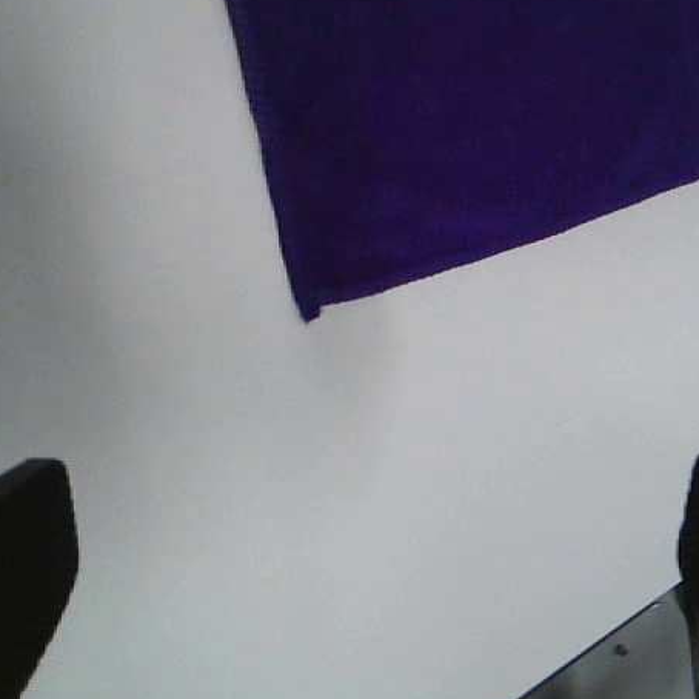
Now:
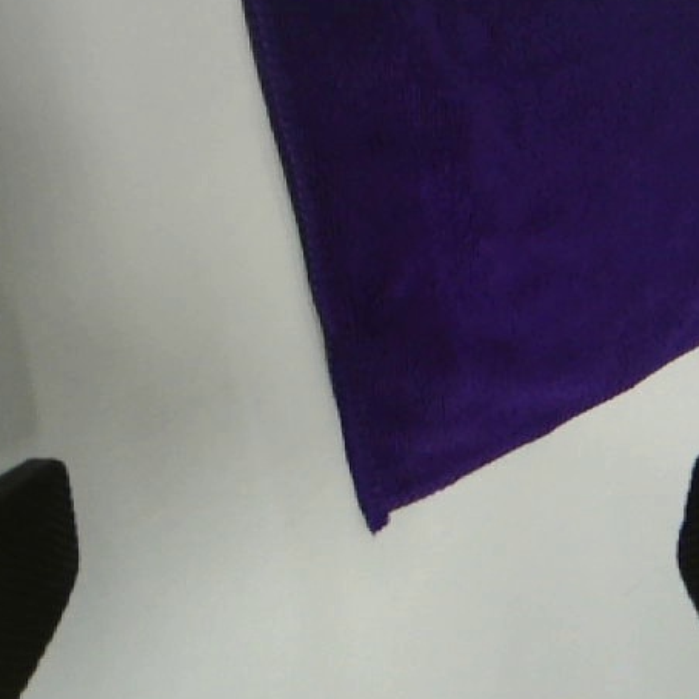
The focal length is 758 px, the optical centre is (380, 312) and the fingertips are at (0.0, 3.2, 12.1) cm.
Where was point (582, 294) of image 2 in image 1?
[511, 138]
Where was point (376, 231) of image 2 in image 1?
[307, 52]
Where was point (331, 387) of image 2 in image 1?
[267, 189]
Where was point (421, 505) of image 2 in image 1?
[353, 306]
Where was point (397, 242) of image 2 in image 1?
[327, 64]
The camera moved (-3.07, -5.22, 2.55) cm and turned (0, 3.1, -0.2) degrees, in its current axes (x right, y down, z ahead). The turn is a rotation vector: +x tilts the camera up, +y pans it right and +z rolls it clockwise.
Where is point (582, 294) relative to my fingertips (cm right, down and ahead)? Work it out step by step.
In image 1: (511, 138)
Lens distortion: small
Corrected for the turn = (511, 138) rotated by (0, -3.1, 0.2) degrees = (470, 140)
Parallax in y = 140 - 294 = -154 px
Pixels from centre = 140 - 312 = -172 px
Depth = (focal length × move down - pixels from centre × move ahead) / parallax = (758 × (-5.22) - (-172) × 2.55) / (-154) = (-3956.76 - (-438.6)) / (-154) = -3518.16 / (-154) = 22.8 cm
Right of the camera = (x - centre x) × depth / focal length = (582 - 380) × 22.8 / 758 = 6.1 cm
Down from the camera = (y - centre y) × depth / focal length = (294 - 312) × 22.8 / 758 = -0.5 cm
Offset = (right, down, depth) - fingertips = (6.1, -0.5, 22.8) - (0.0, 3.2, 12.1) = (6.1, -3.7, 10.7) cm
Between the fingers? no
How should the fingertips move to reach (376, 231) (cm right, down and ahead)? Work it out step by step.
In image 1: (307, 52)
Lens distortion: small
Corrected for the turn = (307, 52) rotated by (0, -3.1, 0.2) degrees = (266, 50)
Parallax in y = 50 - 231 = -181 px
Pixels from centre = 50 - 312 = -262 px
Depth = (focal length × move down - pixels from centre × move ahead) / parallax = (758 × (-5.22) - (-262) × 2.55) / (-181) = (-3956.76 - (-668.1)) / (-181) = -3288.66 / (-181) = 18.2 cm
Right of the camera = (x - centre x) × depth / focal length = (376 - 380) × 18.2 / 758 = -0.1 cm
Down from the camera = (y - centre y) × depth / focal length = (231 - 312) × 18.2 / 758 = -1.9 cm
Offset = (right, down, depth) - fingertips = (-0.1, -1.9, 18.2) - (0.0, 3.2, 12.1) = (-0.1, -5.1, 6.1) cm
Between the fingers? no
